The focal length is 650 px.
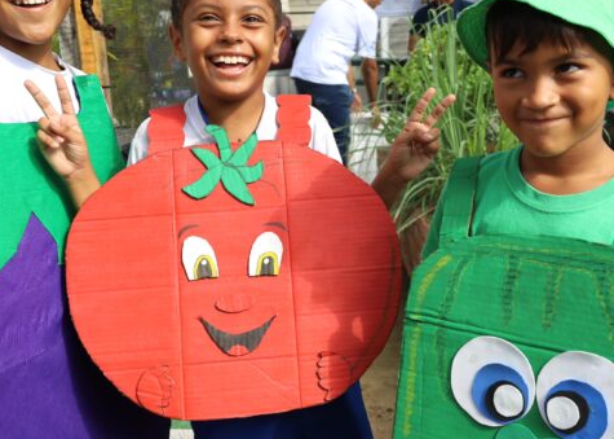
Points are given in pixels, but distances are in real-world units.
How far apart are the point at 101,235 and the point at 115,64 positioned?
237 cm

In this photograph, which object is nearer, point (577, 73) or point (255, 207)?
point (577, 73)

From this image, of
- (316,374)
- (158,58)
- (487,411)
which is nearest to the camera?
(487,411)

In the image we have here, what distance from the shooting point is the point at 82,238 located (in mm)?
1214

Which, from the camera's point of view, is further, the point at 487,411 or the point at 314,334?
the point at 314,334

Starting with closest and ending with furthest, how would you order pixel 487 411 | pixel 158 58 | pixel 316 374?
pixel 487 411 < pixel 316 374 < pixel 158 58

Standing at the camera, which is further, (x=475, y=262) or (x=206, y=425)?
(x=206, y=425)

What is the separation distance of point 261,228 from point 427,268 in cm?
34

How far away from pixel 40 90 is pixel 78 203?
9.5 inches

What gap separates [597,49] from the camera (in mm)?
1034

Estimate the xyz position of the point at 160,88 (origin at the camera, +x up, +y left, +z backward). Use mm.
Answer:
(846, 947, -4154)

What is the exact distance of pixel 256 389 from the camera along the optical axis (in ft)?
3.96

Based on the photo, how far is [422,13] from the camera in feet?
19.2

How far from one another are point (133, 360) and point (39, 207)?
0.34m

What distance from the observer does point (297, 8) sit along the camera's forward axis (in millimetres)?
10012

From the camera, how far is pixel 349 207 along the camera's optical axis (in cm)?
129

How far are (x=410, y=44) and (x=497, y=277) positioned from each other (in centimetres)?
358

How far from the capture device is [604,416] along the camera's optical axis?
3.14 feet

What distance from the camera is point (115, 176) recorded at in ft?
4.07

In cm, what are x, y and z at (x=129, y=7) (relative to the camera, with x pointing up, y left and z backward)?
(121, 102, -365)

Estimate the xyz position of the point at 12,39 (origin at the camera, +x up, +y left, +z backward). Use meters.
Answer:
(0.38, 0.62, -1.33)

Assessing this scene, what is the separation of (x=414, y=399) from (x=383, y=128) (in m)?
2.35

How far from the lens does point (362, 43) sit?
5.22m
